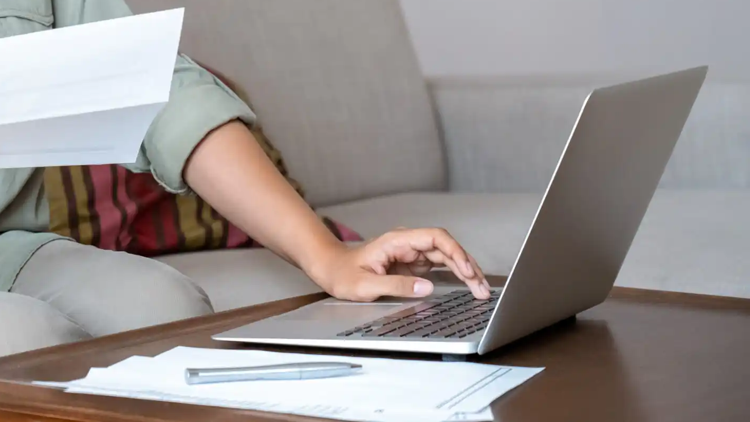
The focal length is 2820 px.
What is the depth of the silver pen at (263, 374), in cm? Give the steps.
Edges: (185, 377), (362, 368)
True span parallel to the image plane: about 16.8 cm
Span in the image = sqrt((362 - 185)^2 + (377 - 368)^2) = 177 px
Distance = focal length * true span / span in the image = 2820 * 16.8 / 177 = 267.7 cm
